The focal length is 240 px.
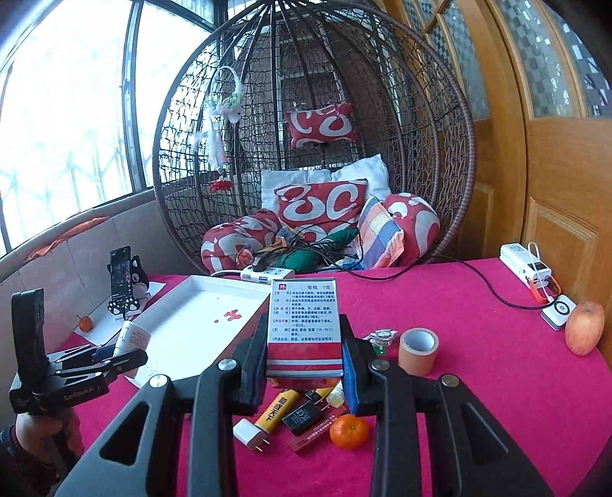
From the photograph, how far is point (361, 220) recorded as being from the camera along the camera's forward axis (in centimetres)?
78.9

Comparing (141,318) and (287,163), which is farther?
(287,163)

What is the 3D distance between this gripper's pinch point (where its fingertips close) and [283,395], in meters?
0.190

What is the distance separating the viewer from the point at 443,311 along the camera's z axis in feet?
1.162

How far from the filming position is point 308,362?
86 mm

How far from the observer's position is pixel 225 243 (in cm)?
66.0

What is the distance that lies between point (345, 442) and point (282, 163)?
3.680ft

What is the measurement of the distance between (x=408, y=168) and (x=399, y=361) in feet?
2.560

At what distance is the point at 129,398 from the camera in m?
0.253

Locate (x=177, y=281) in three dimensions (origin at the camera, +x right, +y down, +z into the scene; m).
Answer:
(-0.373, 0.068, 0.623)

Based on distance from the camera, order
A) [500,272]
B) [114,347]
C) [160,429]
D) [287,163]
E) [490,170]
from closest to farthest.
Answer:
[160,429]
[114,347]
[500,272]
[490,170]
[287,163]

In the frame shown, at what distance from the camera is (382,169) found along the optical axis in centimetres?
89.3

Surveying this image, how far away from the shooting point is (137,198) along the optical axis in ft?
2.335

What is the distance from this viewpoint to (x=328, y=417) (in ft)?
0.731

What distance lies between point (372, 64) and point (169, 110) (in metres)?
0.777

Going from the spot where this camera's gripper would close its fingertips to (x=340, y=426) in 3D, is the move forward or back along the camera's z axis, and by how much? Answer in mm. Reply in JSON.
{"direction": "forward", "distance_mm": 65}

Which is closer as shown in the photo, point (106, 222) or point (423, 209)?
point (423, 209)

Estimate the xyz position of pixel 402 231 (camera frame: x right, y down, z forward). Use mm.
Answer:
(220, -59, 489)

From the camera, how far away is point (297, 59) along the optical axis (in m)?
0.729

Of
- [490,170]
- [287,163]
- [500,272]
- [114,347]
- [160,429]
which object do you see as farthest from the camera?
[287,163]

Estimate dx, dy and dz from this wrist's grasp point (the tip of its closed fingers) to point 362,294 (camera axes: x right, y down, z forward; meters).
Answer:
(0.115, 0.035, 0.323)

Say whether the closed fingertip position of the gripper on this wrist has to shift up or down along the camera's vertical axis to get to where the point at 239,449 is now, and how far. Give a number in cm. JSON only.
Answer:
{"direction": "down", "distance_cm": 18.6}

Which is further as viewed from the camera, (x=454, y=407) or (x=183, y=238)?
(x=183, y=238)

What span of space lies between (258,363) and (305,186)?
37.06 inches

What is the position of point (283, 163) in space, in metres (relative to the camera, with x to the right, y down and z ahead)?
(-0.101, -0.464, 1.091)

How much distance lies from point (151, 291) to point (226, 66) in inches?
30.28

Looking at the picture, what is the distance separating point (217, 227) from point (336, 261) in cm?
38.8
